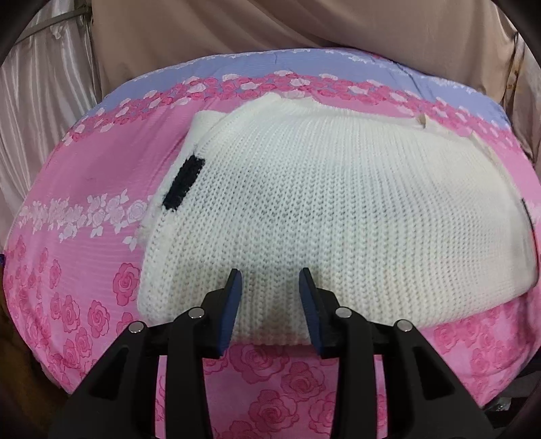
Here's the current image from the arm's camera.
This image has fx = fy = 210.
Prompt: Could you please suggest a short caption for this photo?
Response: Cream knit garment on floral cloth

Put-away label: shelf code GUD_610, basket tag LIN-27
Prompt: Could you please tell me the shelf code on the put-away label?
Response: GUD_610

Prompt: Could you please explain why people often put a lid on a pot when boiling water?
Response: A lid traps heat and steam, so the water boils sooner and uses less energy.

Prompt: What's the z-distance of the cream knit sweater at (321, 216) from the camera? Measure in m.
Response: roughly 0.133 metres

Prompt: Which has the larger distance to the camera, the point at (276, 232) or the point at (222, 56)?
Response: the point at (222, 56)

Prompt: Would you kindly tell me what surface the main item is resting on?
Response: A pink, flower-patterned cloth

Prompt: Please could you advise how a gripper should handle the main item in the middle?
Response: Grasp a fold of the fabric gently and lift slowly, so the knit doesn't snag or stretch.

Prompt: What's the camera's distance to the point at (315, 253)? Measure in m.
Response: roughly 0.124 metres

